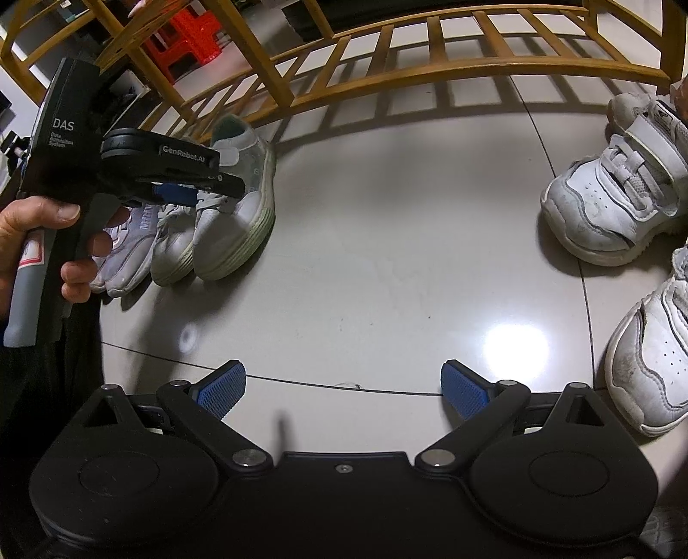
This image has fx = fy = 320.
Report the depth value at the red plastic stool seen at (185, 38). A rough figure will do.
91 cm
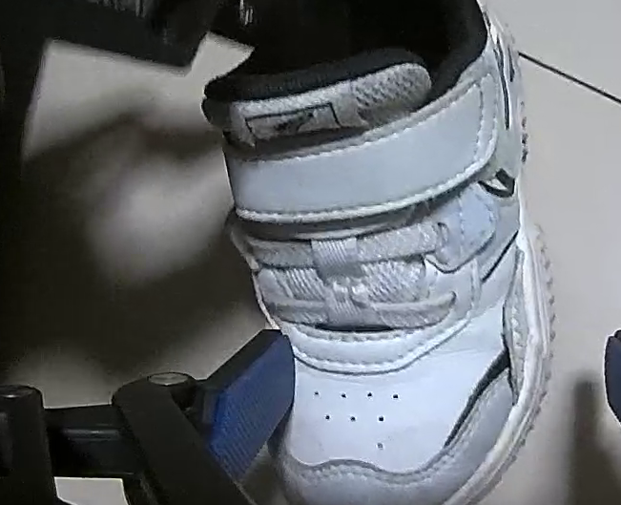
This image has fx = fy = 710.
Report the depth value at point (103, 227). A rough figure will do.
26 cm
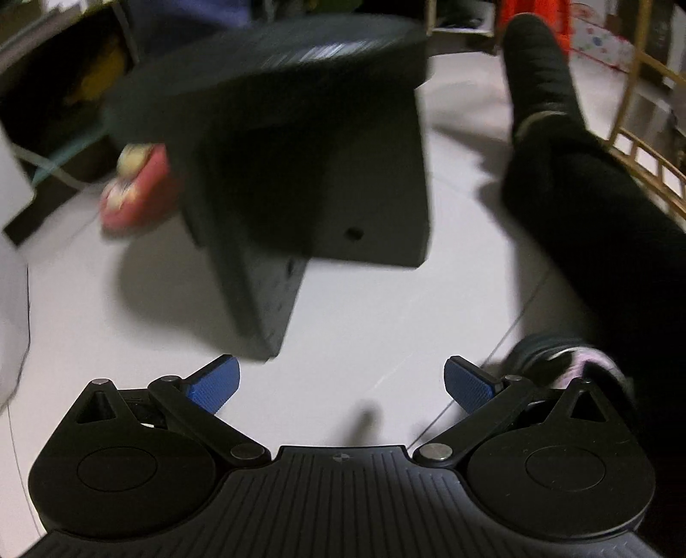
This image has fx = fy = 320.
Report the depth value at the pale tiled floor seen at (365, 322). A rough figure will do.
25 cm
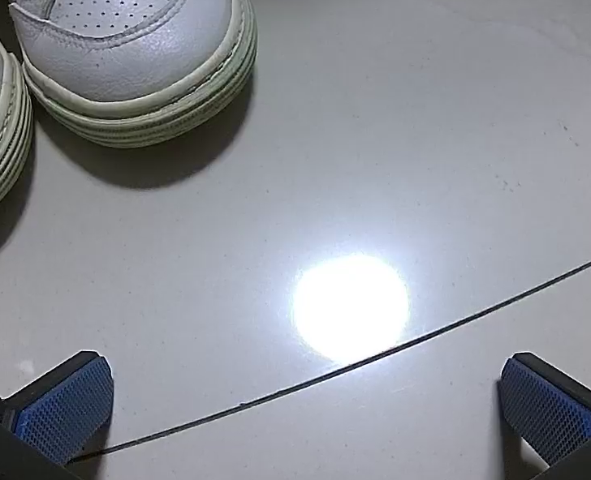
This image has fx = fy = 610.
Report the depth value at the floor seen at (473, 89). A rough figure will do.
20 cm
